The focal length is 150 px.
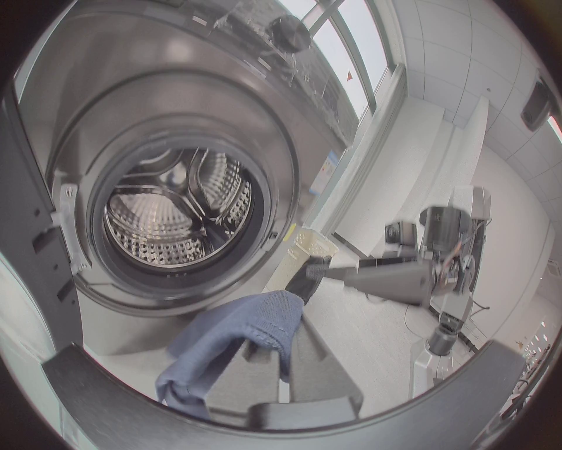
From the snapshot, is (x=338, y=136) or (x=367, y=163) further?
(x=367, y=163)

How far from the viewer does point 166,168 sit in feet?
1.14

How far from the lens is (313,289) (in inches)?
29.43

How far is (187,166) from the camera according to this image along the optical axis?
39.1 centimetres

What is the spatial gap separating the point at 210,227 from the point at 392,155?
260.6 cm

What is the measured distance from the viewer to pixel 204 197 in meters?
0.50

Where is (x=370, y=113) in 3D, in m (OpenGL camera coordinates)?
(1.172, 1.431, -1.528)

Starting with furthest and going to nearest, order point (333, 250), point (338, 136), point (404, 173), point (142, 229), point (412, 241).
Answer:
point (404, 173)
point (333, 250)
point (142, 229)
point (338, 136)
point (412, 241)

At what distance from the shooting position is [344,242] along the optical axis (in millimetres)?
2422

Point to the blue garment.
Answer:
(234, 333)

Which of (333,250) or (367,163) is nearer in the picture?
(333,250)

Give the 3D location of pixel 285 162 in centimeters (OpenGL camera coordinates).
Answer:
(0.8, 11.1, -26.4)

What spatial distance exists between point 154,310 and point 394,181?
8.904ft

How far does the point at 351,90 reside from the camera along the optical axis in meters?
1.20

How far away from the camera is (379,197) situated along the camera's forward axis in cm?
205.8

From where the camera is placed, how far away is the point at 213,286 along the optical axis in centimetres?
33.2

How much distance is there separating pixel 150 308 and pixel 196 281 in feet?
0.40

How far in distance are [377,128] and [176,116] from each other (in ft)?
7.22
